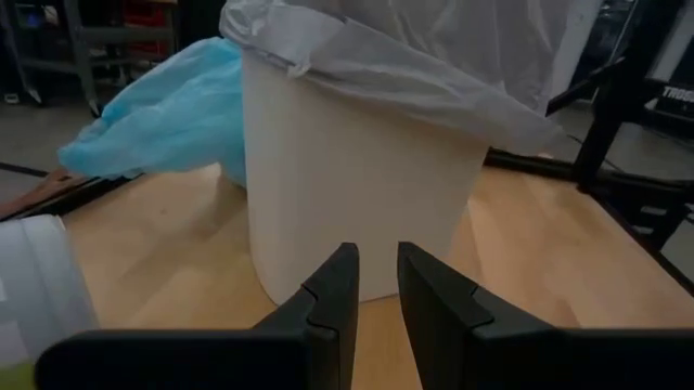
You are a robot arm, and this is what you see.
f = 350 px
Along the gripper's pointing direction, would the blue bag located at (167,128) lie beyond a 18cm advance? Yes
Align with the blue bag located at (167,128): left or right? Left
